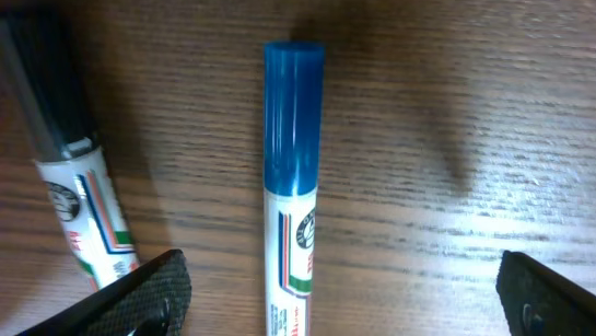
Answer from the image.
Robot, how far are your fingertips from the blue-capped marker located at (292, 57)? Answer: 0.056 metres
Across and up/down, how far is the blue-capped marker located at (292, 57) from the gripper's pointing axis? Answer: 0.012 metres left, 0.054 metres up
